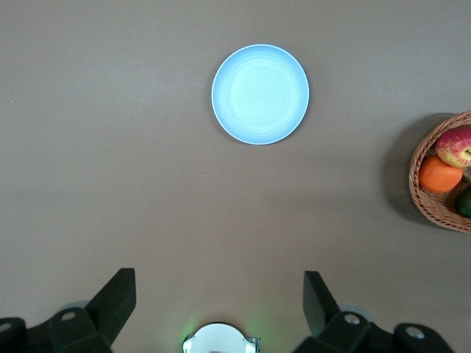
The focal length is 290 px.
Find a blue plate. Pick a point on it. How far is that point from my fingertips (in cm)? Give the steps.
Where the fingertips would meet: at (219, 287), depth ≈ 16.4 cm
Blue plate: at (260, 94), depth ≈ 59.6 cm
Ahead = object depth − fingertip depth = 59.6 − 16.4 = 43.2 cm
Right of the fingertips ≈ 5.7 cm
Down from the fingertips ≈ -24.1 cm
Total distance = √(ahead² + right² + down²) = √(43.2² + 5.7² + (-24.1)²) = 49.8 cm
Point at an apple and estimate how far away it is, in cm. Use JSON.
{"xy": [456, 144], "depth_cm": 50.0}
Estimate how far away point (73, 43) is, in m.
0.594
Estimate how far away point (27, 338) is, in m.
0.098
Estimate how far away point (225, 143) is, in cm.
62.8
